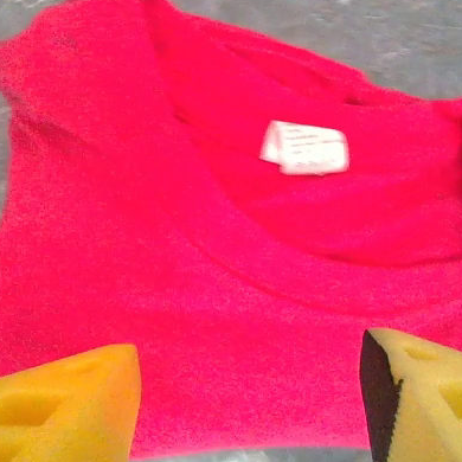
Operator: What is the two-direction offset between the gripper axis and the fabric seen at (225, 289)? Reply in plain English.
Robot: Move 0.9 cm left and 3.7 cm down.
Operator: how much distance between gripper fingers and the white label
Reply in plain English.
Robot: That's about 9.4 cm.
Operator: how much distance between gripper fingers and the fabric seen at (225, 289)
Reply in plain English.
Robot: That's about 7.7 cm.
